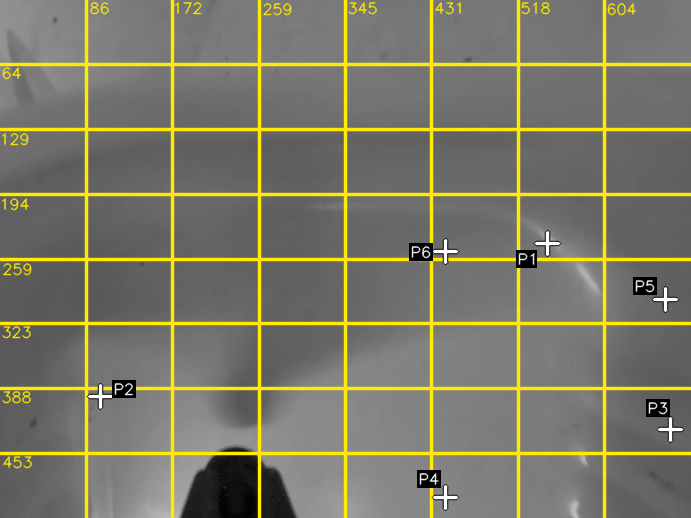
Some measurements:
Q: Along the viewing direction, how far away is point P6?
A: 11.7 cm.
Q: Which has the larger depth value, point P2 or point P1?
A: Point P1.
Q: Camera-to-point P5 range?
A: 11.9 cm.
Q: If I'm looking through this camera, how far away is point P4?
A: 13.3 cm.
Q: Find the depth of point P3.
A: 12.3 cm.
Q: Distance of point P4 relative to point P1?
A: 6.8 cm.
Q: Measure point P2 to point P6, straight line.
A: 9.2 cm.
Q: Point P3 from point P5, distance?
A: 2.8 cm.
